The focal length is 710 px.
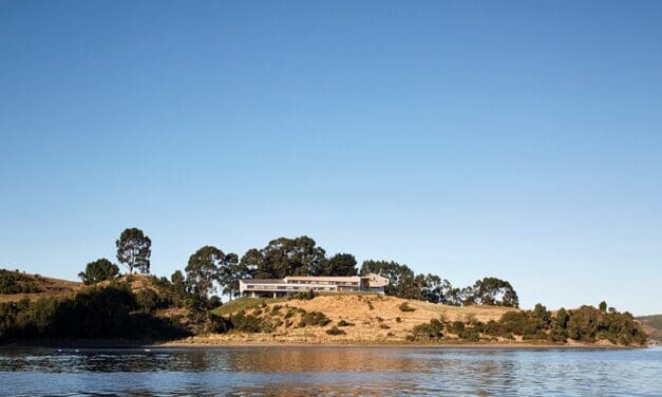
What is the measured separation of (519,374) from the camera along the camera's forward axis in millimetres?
69750

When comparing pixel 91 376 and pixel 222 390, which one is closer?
pixel 222 390

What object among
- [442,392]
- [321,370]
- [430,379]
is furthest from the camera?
[321,370]

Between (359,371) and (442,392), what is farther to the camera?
(359,371)

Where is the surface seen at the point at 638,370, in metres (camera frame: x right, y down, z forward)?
(34.03, 19.00, 79.00)

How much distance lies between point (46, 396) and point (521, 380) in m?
38.8

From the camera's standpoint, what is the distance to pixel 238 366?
7788cm

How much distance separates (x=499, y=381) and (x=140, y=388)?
1172 inches

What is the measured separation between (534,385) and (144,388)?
31137 mm

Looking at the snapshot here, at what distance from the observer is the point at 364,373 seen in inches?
2731

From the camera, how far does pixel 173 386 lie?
55.6m

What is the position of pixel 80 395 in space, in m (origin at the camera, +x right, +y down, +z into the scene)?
(-17.63, 13.87, 50.25)

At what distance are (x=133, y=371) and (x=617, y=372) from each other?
50.0 meters

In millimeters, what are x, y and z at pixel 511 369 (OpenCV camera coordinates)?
(19461, 18380, 76875)

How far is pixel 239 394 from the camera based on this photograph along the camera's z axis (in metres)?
50.2

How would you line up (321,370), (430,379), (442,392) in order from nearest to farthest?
(442,392)
(430,379)
(321,370)

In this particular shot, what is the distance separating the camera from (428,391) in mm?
52094

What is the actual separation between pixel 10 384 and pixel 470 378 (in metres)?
38.6

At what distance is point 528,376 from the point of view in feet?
221

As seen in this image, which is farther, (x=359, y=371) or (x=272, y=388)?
(x=359, y=371)

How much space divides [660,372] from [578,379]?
17.2m

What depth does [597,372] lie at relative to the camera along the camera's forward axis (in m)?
74.9

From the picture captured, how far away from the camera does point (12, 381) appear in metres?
59.2
